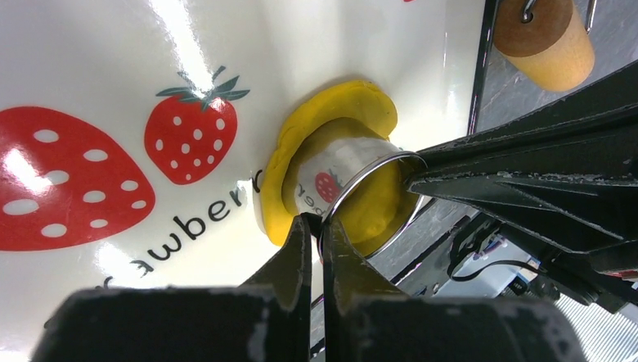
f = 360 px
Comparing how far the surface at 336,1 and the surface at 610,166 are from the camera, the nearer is the surface at 610,166.
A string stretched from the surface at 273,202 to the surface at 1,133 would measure ninety-four millimetres.
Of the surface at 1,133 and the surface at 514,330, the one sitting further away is the surface at 1,133.
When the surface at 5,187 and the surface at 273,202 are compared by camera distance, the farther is the surface at 273,202.
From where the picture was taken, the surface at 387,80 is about one hundred sixty-seven millimetres away.
